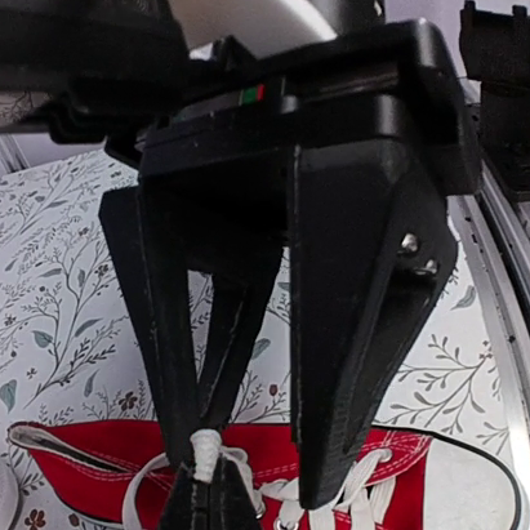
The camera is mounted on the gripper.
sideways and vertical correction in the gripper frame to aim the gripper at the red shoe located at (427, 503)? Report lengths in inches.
Go 3.5 in to the right and 2.6 in down.
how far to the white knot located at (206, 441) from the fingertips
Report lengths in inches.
Close to 0.3 in.
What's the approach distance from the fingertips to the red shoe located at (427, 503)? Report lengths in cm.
2.4 cm more.
